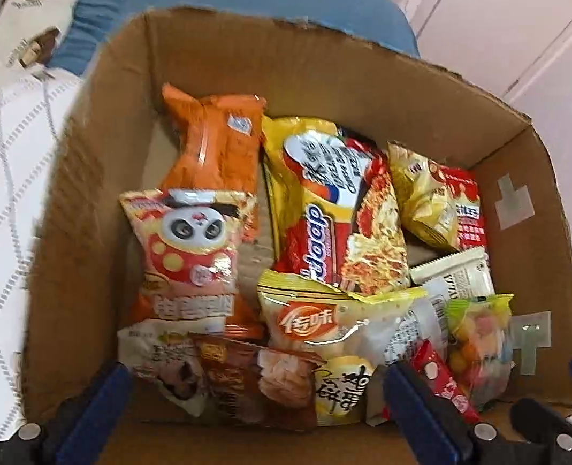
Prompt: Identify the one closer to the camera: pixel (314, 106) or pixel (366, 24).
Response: Pixel (314, 106).

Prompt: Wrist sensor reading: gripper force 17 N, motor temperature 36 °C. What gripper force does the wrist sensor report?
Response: The wrist sensor reports a gripper force of 17 N.

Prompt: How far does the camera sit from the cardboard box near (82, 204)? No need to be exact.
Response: ~13 centimeters.

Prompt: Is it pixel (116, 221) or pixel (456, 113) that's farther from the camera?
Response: Pixel (456, 113).

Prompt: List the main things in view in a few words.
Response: Cardboard box, assorted snack packets, gripper fingers

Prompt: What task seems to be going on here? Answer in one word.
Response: Picking

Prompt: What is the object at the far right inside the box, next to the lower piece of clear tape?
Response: It is a clear packet with colourful round pieces inside and a green top edge.

